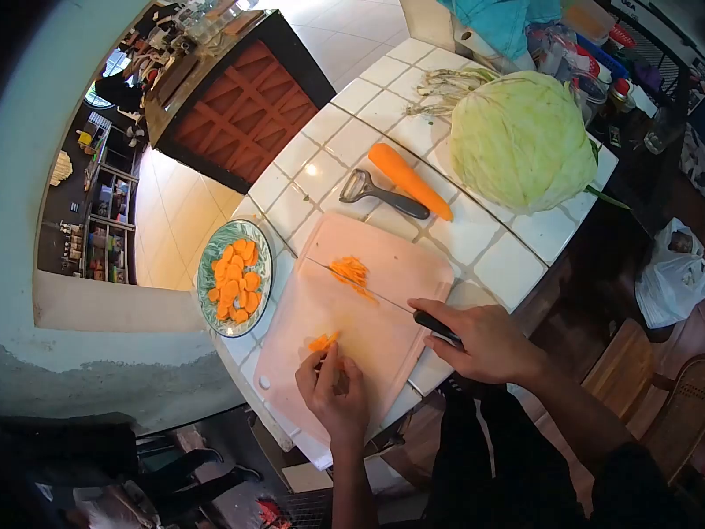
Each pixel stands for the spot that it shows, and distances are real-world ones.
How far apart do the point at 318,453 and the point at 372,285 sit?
307 mm

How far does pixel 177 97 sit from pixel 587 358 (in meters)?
2.41

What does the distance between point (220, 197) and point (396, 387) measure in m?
2.12

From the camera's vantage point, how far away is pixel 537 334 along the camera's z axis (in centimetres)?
105.1

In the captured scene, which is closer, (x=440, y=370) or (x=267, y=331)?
(x=440, y=370)

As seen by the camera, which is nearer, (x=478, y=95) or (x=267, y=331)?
(x=478, y=95)

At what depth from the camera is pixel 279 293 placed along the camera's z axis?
0.45 meters

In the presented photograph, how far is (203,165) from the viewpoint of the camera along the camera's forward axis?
1.09 meters

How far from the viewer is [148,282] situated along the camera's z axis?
2.19 m

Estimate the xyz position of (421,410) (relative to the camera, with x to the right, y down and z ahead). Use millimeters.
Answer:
(328, 730, 1182)

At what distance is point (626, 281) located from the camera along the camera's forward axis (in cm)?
58.8

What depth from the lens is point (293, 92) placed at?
119.7 cm

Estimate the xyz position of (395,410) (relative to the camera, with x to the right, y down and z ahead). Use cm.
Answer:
(5.8, 21.1, 34.9)

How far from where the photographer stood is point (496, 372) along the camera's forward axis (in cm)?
24.1

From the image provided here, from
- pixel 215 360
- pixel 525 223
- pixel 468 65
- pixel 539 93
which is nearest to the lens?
pixel 539 93

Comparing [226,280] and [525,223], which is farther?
[226,280]

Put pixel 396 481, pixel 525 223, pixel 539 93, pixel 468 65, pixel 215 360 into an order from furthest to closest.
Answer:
pixel 396 481, pixel 215 360, pixel 468 65, pixel 525 223, pixel 539 93

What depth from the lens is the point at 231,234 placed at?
1.614ft

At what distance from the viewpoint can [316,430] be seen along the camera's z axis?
1.258 ft

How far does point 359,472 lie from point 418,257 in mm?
327

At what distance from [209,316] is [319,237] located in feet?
0.90

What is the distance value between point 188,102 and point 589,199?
1296 mm

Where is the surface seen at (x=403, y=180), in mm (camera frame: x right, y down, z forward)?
(72, -121, 373)
